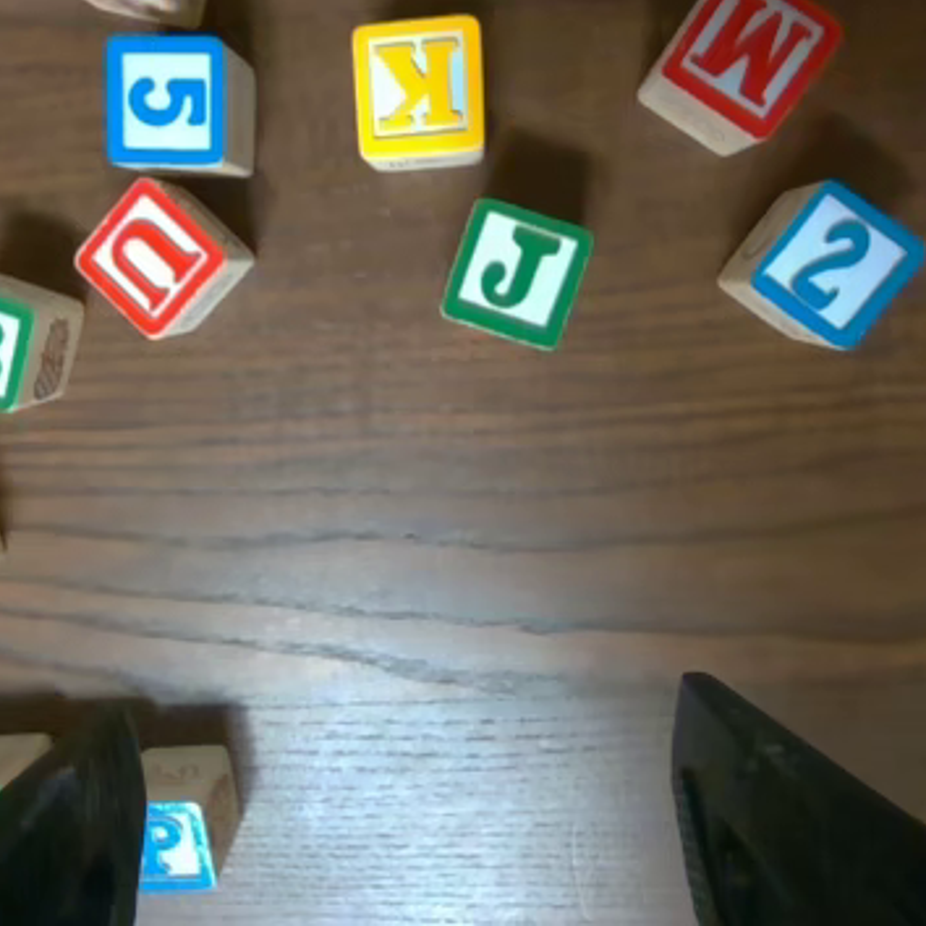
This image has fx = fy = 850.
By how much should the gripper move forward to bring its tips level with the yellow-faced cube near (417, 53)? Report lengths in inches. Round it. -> About 6 in.
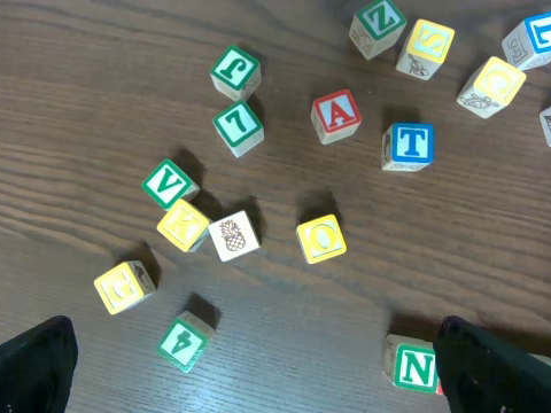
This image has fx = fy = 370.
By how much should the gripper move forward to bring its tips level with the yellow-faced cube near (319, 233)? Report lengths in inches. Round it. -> About 7 in.
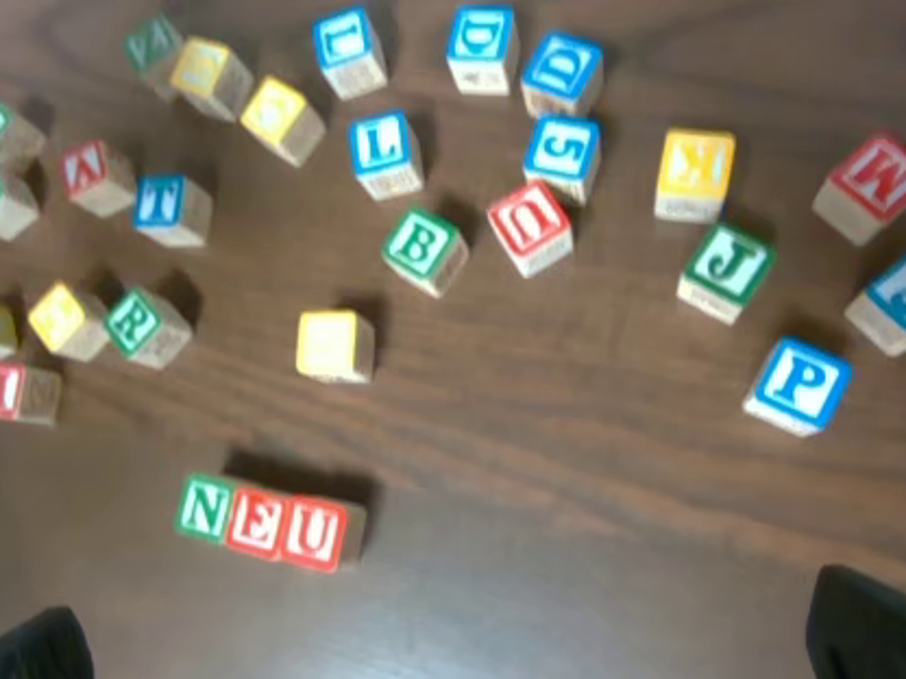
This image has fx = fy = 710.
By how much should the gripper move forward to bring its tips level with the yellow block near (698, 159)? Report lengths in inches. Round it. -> About 10 in.
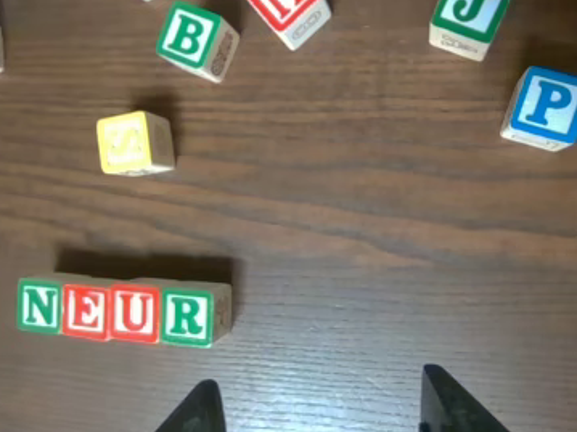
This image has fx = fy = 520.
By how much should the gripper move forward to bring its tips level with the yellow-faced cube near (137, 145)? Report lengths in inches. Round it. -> About 8 in.
